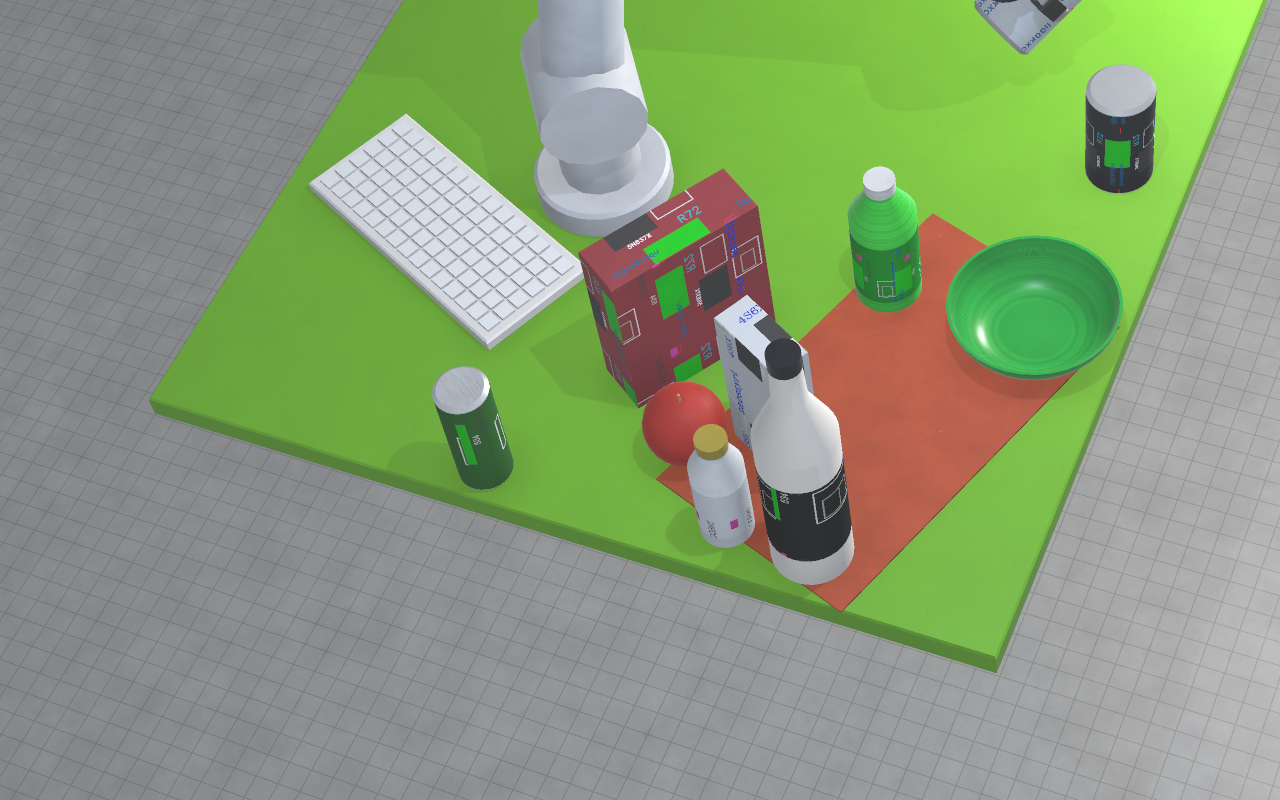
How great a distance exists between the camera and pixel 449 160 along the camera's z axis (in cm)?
263.0

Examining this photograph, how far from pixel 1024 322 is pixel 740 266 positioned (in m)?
0.282

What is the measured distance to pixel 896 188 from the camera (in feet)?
7.770

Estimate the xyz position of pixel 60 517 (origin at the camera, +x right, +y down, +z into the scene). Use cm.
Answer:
(-82.1, 16.6, 361.3)

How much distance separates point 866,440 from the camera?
7.800ft

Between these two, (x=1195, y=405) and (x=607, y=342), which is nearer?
(x=607, y=342)

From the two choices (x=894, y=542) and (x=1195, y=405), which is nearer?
(x=894, y=542)

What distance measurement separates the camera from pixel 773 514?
2.220 metres

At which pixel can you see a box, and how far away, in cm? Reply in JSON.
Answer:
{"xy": [675, 283], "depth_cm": 233.4}

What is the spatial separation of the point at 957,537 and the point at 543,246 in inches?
20.91

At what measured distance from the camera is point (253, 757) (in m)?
3.344

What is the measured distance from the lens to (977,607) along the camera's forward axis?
89.01 inches

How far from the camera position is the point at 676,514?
2361 mm

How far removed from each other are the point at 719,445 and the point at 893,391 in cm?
25.2

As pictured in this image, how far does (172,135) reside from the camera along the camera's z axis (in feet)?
13.172

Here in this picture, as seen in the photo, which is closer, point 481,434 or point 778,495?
point 778,495

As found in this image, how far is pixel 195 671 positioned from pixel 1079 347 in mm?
1506

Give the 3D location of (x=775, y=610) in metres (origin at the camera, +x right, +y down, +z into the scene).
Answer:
(0.179, 0.278, 3.366)

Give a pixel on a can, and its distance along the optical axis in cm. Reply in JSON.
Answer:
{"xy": [1120, 128], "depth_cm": 242.5}
